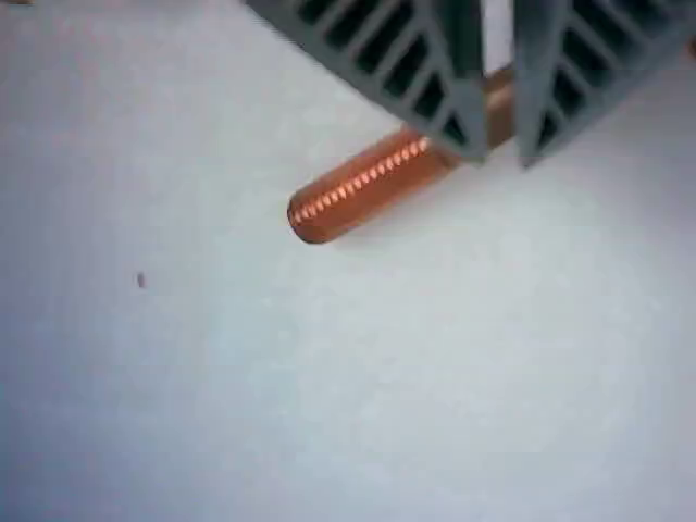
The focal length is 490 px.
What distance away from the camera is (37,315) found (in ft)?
0.502

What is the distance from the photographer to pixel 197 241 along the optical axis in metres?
0.168

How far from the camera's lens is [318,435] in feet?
0.523

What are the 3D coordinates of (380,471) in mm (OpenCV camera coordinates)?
(14, 70, 160)

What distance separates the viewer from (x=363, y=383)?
16.6 cm

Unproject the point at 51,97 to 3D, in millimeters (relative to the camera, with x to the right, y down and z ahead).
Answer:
(-99, -55, 173)

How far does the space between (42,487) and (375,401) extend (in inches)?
3.99

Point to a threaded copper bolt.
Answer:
[360, 197]

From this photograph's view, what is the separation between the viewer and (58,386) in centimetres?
14.9

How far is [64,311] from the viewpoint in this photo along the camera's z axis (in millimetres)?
155

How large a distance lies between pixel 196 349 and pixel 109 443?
36mm

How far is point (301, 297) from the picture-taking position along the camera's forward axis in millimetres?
170

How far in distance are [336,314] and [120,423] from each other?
75mm

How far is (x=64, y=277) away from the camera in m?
0.157
